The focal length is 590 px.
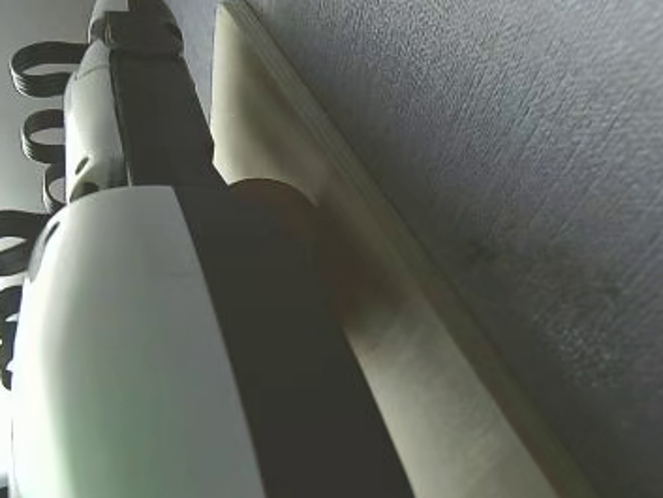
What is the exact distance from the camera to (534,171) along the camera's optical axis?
9.3 centimetres

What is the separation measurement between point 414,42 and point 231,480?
0.281ft

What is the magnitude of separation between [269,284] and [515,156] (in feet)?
0.16

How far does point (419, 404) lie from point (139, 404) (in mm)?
80

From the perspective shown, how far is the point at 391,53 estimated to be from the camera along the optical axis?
0.12m

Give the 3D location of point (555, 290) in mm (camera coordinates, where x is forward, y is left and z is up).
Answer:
(94, -35, -7)

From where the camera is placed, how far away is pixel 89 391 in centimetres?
5.8

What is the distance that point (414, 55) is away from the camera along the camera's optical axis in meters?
0.11

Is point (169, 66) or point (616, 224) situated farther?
point (169, 66)

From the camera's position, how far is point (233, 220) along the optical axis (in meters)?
0.08

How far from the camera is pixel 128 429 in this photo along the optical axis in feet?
0.18

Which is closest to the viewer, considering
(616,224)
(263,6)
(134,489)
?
(134,489)

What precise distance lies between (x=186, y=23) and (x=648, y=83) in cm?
18.3

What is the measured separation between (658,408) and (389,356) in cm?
5.9

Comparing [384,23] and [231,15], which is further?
[231,15]

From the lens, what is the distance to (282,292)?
0.232ft

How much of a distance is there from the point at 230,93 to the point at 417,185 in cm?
8.5

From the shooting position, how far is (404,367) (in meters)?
0.13

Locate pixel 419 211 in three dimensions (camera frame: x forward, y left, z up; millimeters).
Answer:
(121, -17, 7)

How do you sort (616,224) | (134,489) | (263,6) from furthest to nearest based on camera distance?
(263,6)
(616,224)
(134,489)

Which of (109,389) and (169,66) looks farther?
(169,66)

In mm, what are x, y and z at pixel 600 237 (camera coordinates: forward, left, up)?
(85, -37, 1)

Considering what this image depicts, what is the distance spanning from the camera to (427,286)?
117 mm
